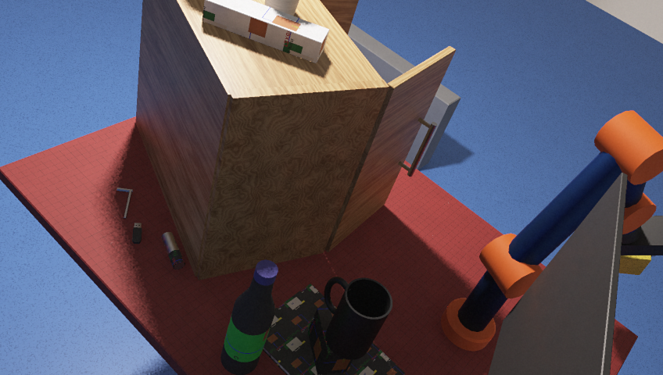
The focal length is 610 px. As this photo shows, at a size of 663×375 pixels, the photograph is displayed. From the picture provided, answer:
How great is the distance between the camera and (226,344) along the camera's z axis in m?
0.916

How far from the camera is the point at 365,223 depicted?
1255 millimetres

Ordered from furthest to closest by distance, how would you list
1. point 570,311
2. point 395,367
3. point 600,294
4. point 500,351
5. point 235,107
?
point 395,367, point 500,351, point 235,107, point 570,311, point 600,294

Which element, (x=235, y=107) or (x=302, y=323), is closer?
(x=235, y=107)

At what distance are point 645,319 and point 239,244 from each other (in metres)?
2.040

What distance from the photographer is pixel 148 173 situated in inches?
47.13

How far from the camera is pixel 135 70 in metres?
2.716

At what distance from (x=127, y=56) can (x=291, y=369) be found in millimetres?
2192

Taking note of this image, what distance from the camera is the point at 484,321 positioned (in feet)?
3.481

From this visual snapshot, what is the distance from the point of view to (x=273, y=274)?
31.81 inches

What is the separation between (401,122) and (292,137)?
9.32 inches

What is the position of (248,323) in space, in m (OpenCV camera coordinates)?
(-0.116, 0.189, 0.851)

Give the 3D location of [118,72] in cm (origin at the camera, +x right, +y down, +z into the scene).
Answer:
(-93.5, -50.6, 267.7)

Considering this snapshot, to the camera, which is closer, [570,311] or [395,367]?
[570,311]

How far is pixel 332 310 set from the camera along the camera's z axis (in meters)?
0.945

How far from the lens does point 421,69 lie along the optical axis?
970 mm

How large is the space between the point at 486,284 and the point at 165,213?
0.591 meters

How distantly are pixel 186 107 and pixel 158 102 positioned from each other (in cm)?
17.1

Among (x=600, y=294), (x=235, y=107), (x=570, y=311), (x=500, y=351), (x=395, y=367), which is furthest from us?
(x=395, y=367)

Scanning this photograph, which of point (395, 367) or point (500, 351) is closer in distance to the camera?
point (500, 351)

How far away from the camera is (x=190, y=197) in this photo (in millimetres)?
1010

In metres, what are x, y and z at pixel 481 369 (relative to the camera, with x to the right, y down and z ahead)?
(0.263, 0.319, 1.072)

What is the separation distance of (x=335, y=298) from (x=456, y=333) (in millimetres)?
223
